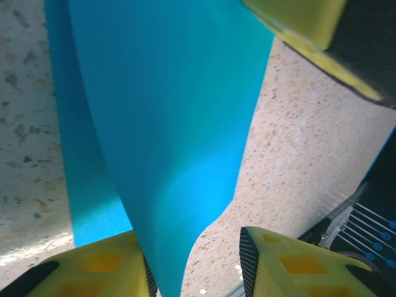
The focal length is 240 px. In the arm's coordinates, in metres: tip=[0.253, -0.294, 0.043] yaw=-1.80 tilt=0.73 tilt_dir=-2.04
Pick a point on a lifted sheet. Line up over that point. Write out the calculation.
Lifted sheet: at (167, 111)
Spot straight below the gripper: (164, 198)
Error right in the image: about 0.009 m
Error up in the image: about 0.038 m
Image right, in the arm's axes = (cos(yaw), sin(yaw)) = (cos(-1.80), sin(-1.80)) = (-0.227, -0.974)
Image up, in the arm's axes = (-sin(yaw), cos(yaw)) = (0.974, -0.227)
Move = error right * image right + error up * image up = 0.009 * (-0.227, -0.974) + 0.038 * (0.974, -0.227) = (0.035, -0.017) m
New position = tip + move = (0.253, -0.294) + (0.035, -0.017) = (0.288, -0.311) m
Length of the move = sqrt(0.035^2 + (-0.017)^2) = 0.039 m
Lined up before the move (within 0.02 m)? 0.039 >= 0.02, so no
